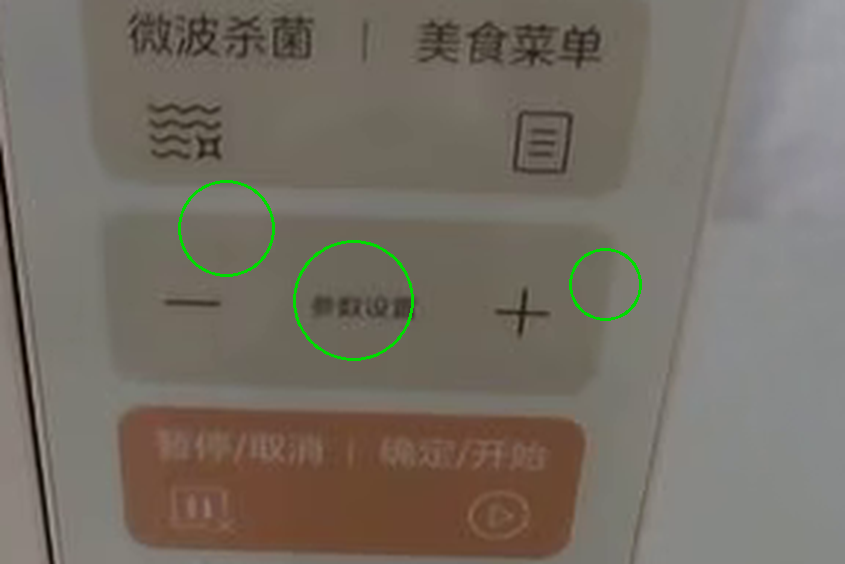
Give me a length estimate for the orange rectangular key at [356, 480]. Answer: Around 0.059 m
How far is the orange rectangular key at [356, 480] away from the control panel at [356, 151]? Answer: Around 0.045 m
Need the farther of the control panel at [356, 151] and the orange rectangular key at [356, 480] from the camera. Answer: The orange rectangular key
